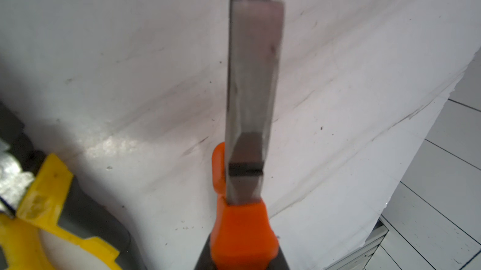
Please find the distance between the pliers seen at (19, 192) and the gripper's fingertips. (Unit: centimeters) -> roughly 8.6 centimetres
